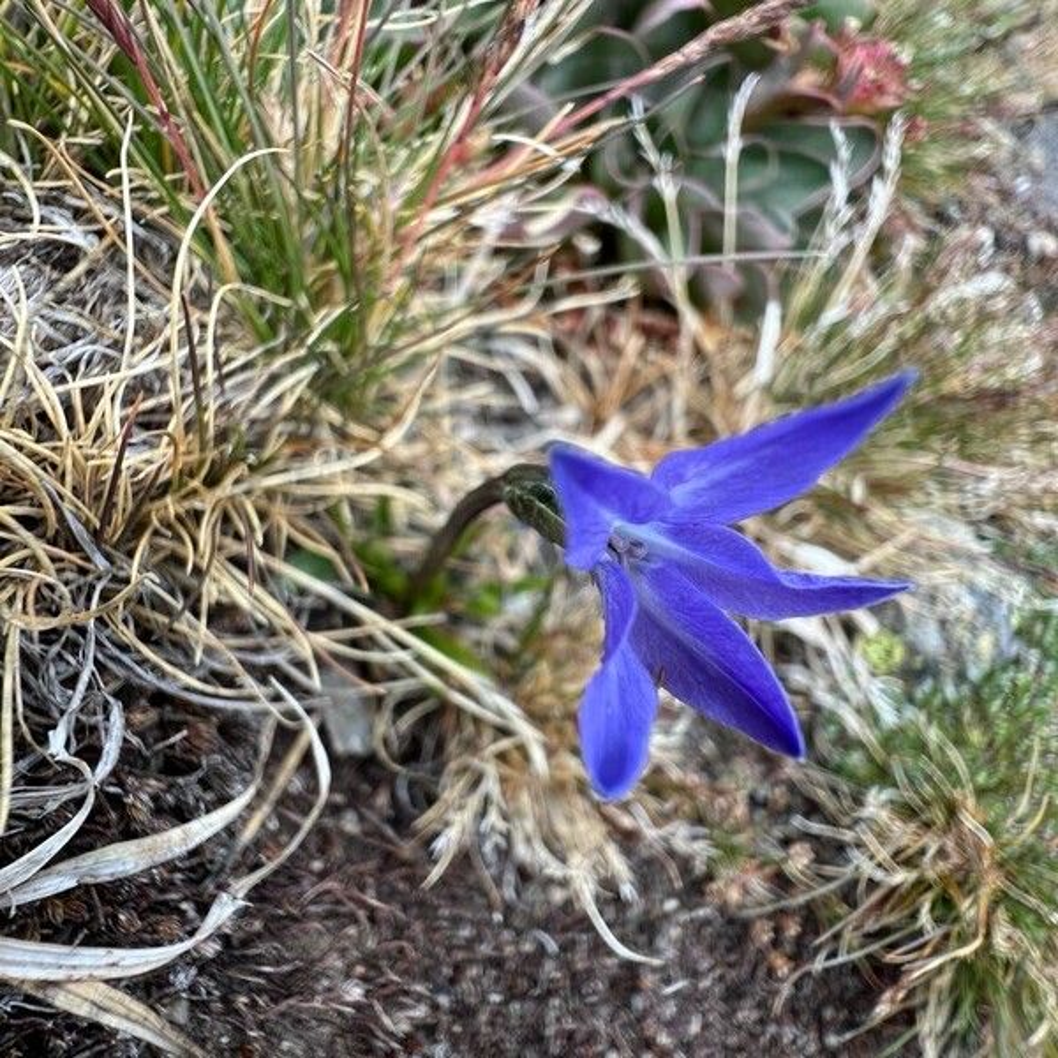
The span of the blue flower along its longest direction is 0.9 inches.
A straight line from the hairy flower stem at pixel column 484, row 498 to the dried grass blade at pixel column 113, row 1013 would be 1.3 inches long.
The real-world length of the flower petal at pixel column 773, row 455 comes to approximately 0.5 inches.
